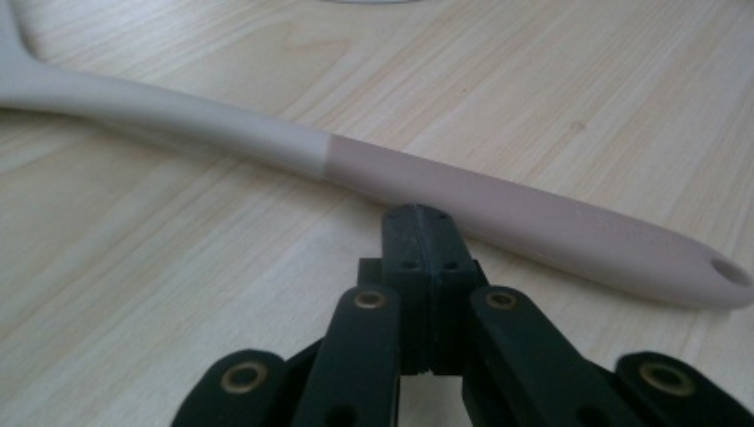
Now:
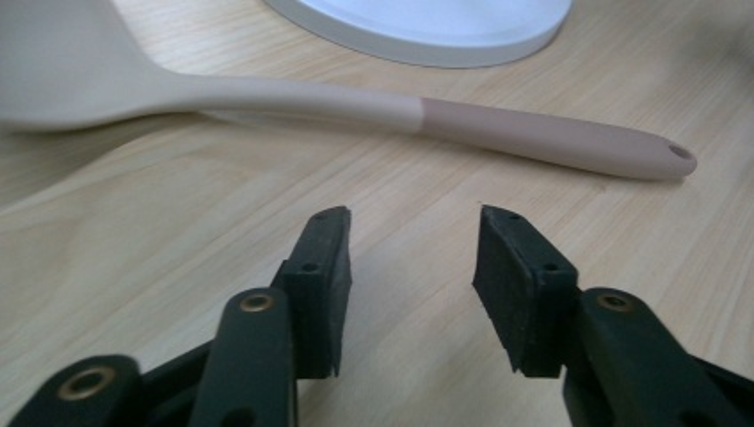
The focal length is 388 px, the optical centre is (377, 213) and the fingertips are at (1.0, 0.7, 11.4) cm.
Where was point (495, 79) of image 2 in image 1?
[452, 10]
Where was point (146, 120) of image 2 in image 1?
[11, 112]
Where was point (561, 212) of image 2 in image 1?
[534, 159]
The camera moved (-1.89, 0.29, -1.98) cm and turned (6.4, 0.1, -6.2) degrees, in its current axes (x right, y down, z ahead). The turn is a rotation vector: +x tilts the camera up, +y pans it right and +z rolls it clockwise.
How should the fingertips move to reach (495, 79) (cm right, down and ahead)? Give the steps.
In image 1: (452, 10)
Lens distortion: small
Corrected for the turn = (452, 10) rotated by (-6.4, -0.1, 6.2) degrees = (466, 71)
Disparity in x = 466 - 495 = -29 px
Pixels from centre = 466 - 377 = 89 px
Depth = (focal length * move right - pixels from centre * move ahead) / disparity = (388 * (-1.89) - 89 * (-1.98)) / (-29) = (-733.32 - (-176.22)) / (-29) = -557.1 / (-29) = 19.2 cm
Right of the camera = (x - centre x) * depth / focal length = (495 - 377) * 19.2 / 388 = 5.8 cm
Down from the camera = (y - centre y) * depth / focal length = (79 - 213) * 19.2 / 388 = -6.6 cm
Offset = (right, down, depth) - fingertips = (5.8, -6.6, 19.2) - (1.0, 0.7, 11.4) = (4.8, -7.3, 7.8) cm
Between the fingers? no
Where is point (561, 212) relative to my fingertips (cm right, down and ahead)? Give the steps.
In image 1: (534, 159)
Lens distortion: small
Corrected for the turn = (534, 159) rotated by (-6.4, -0.1, 6.2) degrees = (535, 220)
Disparity in x = 535 - 561 = -26 px
Pixels from centre = 535 - 377 = 158 px
Depth = (focal length * move right - pixels from centre * move ahead) / disparity = (388 * (-1.89) - 158 * (-1.98)) / (-26) = (-733.32 - (-312.84)) / (-26) = -420.48 / (-26) = 16.2 cm
Right of the camera = (x - centre x) * depth / focal length = (561 - 377) * 16.2 / 388 = 7.7 cm
Down from the camera = (y - centre y) * depth / focal length = (212 - 213) * 16.2 / 388 = 0.0 cm
Offset = (right, down, depth) - fingertips = (7.7, 0.0, 16.2) - (1.0, 0.7, 11.4) = (6.7, -0.7, 4.8) cm
Between the fingers? no
